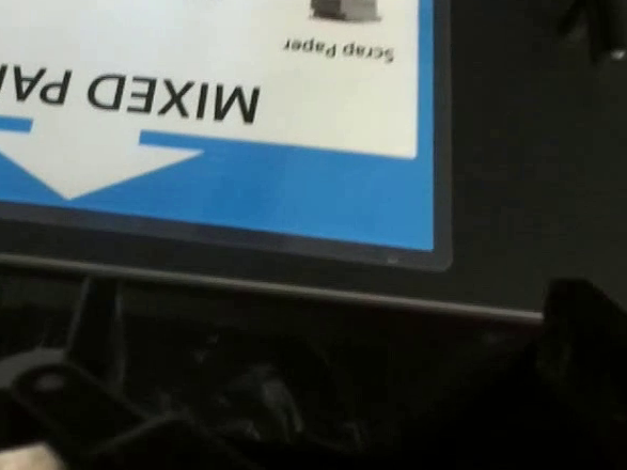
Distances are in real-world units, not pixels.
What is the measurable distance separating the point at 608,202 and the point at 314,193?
0.116 m

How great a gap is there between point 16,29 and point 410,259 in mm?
201

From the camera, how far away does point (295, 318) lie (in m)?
0.327

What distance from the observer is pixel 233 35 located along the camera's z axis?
1.146 ft

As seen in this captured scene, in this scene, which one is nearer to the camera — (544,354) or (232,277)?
(544,354)

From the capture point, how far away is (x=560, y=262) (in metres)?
0.321

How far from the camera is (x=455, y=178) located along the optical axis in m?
0.331

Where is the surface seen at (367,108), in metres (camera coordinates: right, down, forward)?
(0.023, -0.054, 0.340)

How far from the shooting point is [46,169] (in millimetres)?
309

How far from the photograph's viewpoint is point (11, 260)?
29.5 cm

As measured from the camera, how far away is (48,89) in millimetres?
326

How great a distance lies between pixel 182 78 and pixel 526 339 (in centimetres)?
18.3

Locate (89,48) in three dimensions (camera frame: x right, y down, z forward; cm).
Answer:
(-10.0, -8.4, 33.7)

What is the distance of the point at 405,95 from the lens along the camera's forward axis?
0.345 m

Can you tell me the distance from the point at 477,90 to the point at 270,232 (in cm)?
11.4

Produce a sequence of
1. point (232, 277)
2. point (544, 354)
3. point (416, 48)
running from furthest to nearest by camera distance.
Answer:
point (416, 48) > point (232, 277) > point (544, 354)

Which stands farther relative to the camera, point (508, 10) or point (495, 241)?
point (508, 10)

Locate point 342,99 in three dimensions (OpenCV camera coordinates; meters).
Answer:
(0.012, -0.058, 0.341)

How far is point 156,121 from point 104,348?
212mm

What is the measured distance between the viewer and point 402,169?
1.081 feet

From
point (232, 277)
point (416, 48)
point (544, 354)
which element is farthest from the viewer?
point (416, 48)

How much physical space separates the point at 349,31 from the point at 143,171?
0.116 meters

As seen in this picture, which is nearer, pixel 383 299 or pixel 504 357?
pixel 383 299
